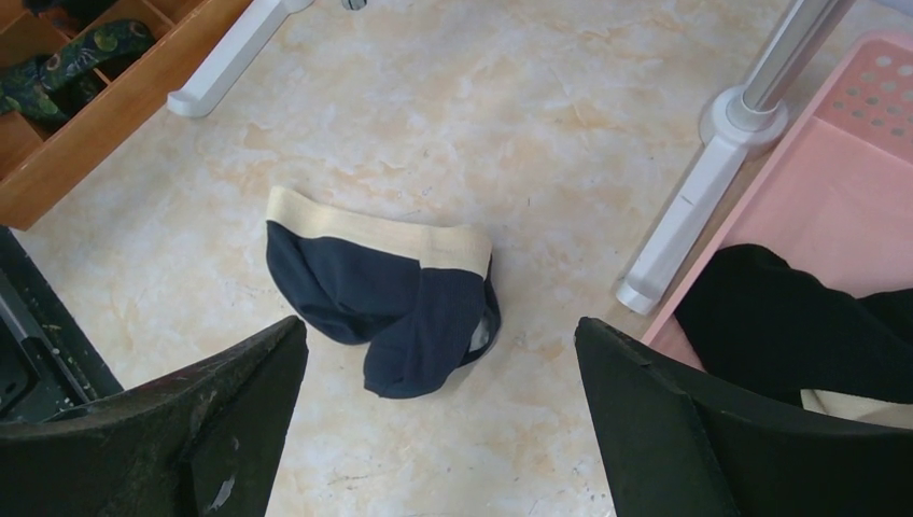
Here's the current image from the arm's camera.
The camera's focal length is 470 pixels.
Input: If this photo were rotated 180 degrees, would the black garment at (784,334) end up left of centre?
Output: yes
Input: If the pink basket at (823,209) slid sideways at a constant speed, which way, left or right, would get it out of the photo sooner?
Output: right
